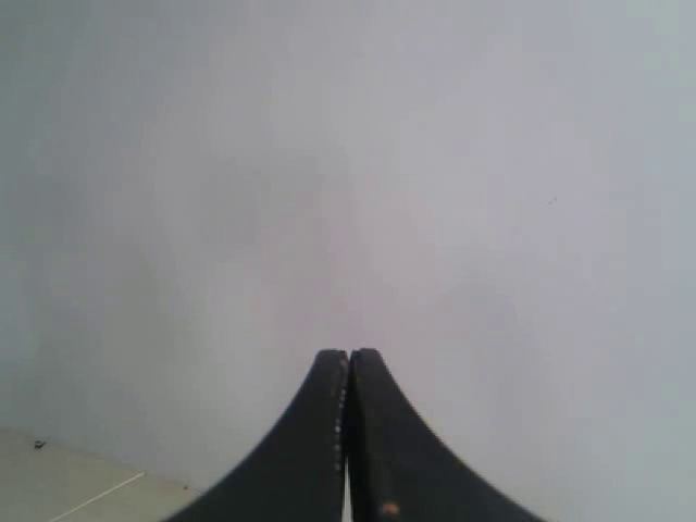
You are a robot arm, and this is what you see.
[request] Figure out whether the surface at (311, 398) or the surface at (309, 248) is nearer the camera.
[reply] The surface at (311, 398)
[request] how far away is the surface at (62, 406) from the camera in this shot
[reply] 1101 mm
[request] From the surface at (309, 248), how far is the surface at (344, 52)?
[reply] 258 mm
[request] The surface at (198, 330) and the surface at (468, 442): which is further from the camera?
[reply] The surface at (198, 330)
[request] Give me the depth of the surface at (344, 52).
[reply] 650 mm
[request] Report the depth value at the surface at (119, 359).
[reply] 982 mm
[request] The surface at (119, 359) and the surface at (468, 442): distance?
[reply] 638 mm
